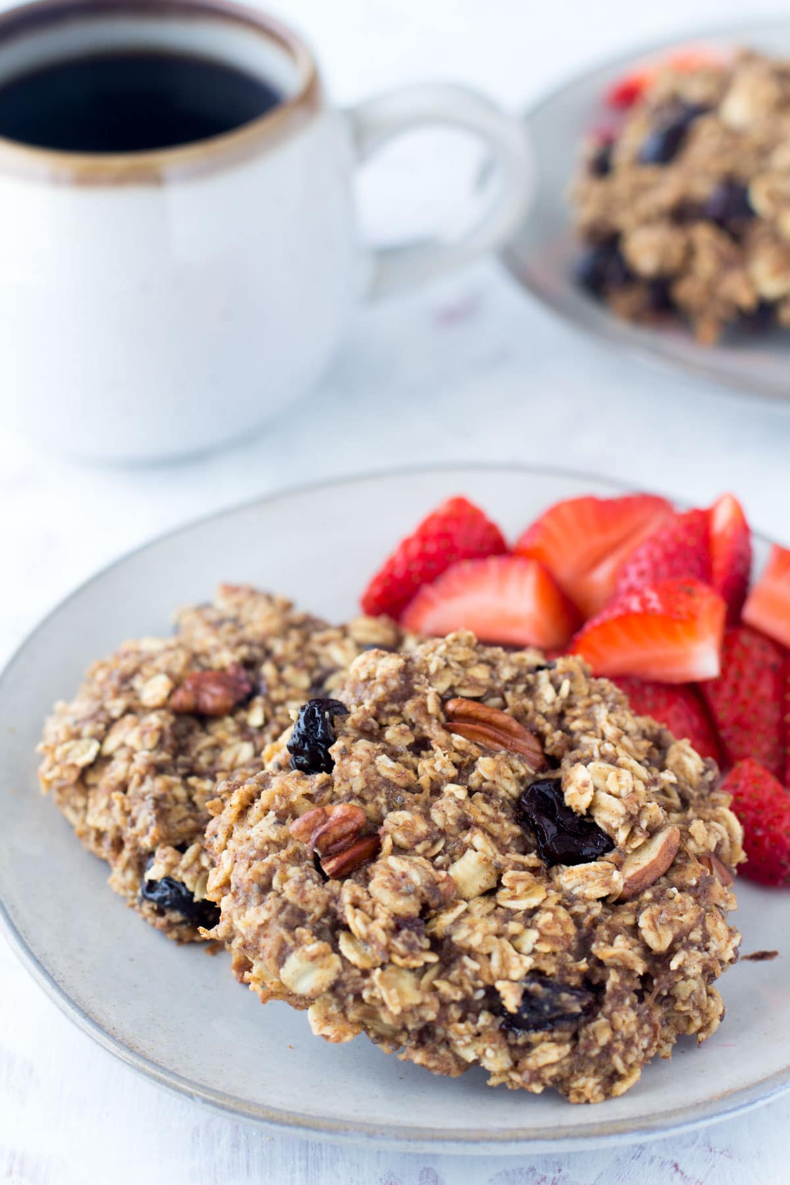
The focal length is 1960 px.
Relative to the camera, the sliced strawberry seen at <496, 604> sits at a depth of 39.3 centimetres.
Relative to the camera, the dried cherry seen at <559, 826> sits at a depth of 32.4 centimetres.
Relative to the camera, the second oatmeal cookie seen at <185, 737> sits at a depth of 36.0 centimetres.
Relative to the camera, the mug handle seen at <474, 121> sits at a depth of 47.0 centimetres.
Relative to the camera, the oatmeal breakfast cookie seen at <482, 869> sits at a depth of 31.7 centimetres.
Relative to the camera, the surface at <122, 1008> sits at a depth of 32.6 centimetres.
